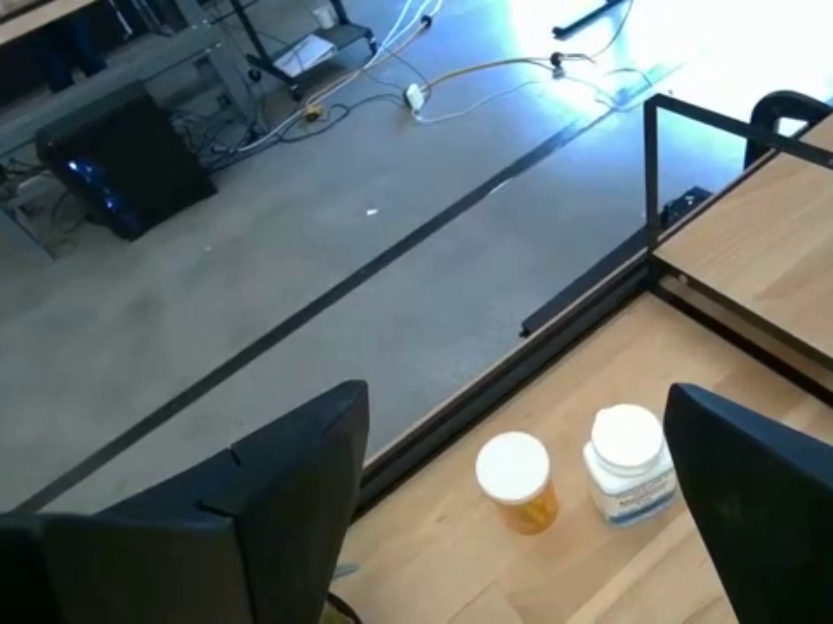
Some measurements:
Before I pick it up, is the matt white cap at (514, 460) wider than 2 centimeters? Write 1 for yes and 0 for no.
1
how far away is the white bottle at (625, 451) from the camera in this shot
30.9 centimeters
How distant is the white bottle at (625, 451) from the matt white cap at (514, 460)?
6.7 centimeters
